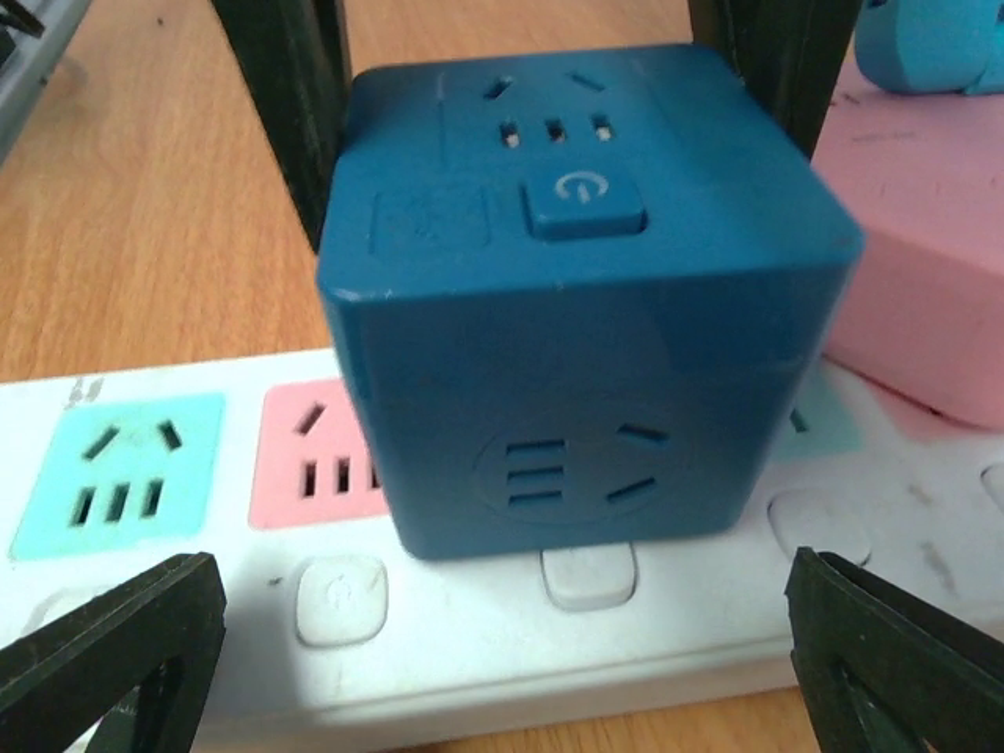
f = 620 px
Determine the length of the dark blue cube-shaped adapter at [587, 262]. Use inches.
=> roughly 3.1 inches
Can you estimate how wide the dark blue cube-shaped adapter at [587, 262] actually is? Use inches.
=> roughly 2.1 inches
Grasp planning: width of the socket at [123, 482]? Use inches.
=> roughly 1.3 inches
